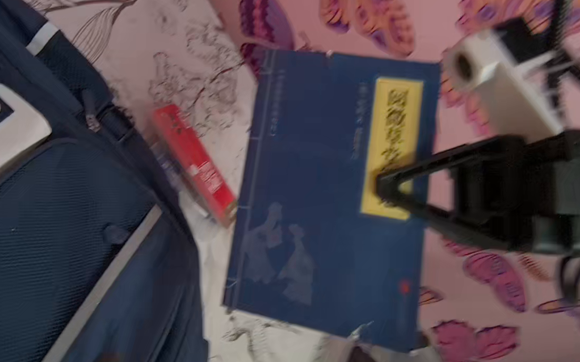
- Which sits further from the lens, the point at (267, 342) or the point at (349, 296)?
- The point at (267, 342).
- What distance is the point at (8, 22) from the camera at (inches)?
- Approx. 10.1 inches.
- Range to the point at (174, 290) (inches)?
- Approx. 10.4 inches.
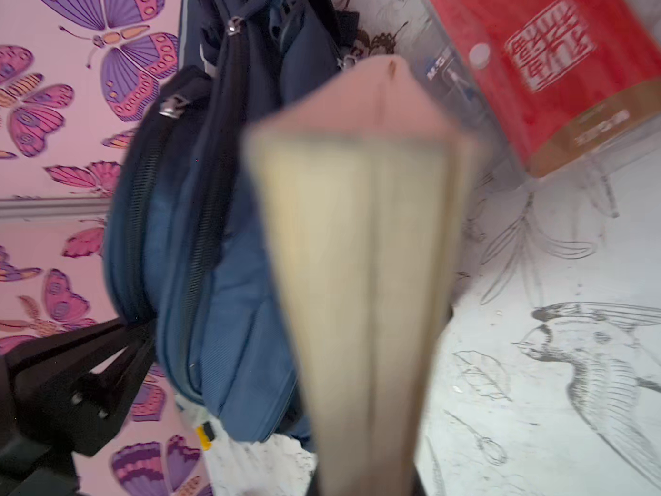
- Which sits further from the lens, the point at (192, 244) or the point at (137, 285)?
- The point at (137, 285).
- What distance is the point at (119, 76) from the camera at (inches)?
- Approx. 23.5 inches.
- Range to the point at (226, 384) (inches)?
- Approx. 8.0 inches.
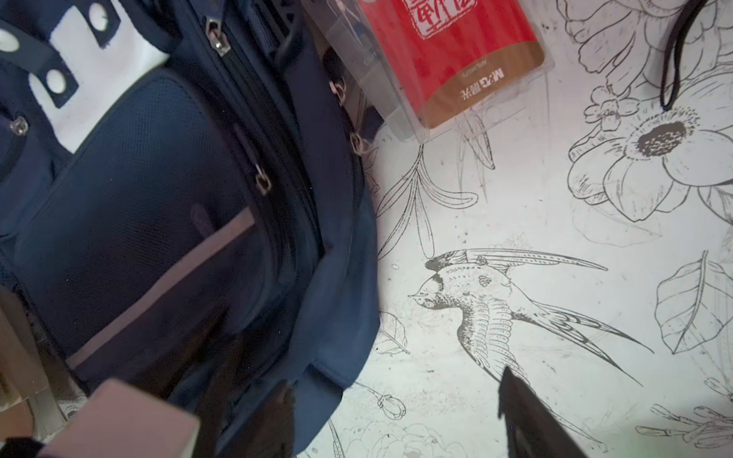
- Which sits further from the lens, the point at (134, 46) or the point at (709, 151)?
- The point at (134, 46).
- What distance is the point at (415, 332) from the camera at (inches)?
- Approx. 9.7 inches.
- Range to the point at (396, 289) (inches)?
- Approx. 9.6 inches.
